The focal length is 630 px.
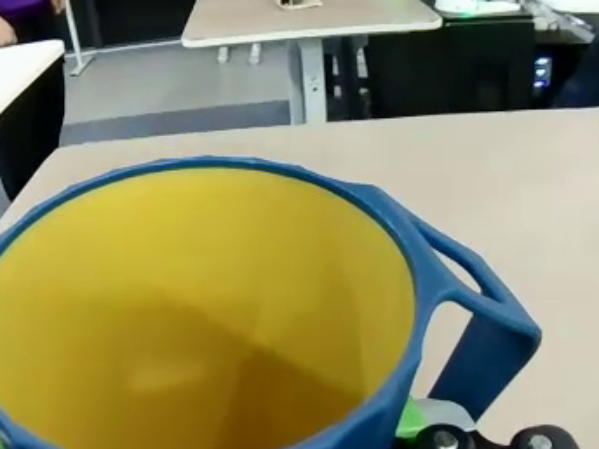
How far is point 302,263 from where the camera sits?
135 mm

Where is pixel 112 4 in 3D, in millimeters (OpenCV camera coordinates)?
(-1212, -1455, 3850)

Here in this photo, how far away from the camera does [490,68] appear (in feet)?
4.885

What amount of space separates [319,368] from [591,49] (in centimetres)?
238.4

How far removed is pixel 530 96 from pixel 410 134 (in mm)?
1125

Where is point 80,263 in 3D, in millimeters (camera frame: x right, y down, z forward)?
(-46, 9, 127)

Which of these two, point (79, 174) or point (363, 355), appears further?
point (79, 174)

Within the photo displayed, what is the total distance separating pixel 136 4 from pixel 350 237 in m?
4.154

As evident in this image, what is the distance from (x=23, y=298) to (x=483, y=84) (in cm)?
153.6

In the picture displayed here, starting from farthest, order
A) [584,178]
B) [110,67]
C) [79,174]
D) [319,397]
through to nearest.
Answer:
[110,67]
[79,174]
[584,178]
[319,397]

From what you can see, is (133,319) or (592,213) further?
(592,213)

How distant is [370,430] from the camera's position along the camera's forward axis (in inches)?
3.32

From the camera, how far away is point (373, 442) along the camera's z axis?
0.087 metres

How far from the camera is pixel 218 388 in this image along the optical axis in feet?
0.505

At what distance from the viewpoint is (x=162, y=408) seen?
0.151 metres

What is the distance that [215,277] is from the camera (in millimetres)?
142

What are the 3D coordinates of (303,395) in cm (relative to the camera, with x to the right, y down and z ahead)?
(0.2, 4.0, 14.6)

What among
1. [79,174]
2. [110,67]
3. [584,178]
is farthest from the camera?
[110,67]

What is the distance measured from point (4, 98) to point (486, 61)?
1135 mm

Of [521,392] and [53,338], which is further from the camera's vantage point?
[521,392]

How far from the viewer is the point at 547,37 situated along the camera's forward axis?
2346mm

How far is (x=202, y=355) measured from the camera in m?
0.150

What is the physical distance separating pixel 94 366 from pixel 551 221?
365 millimetres
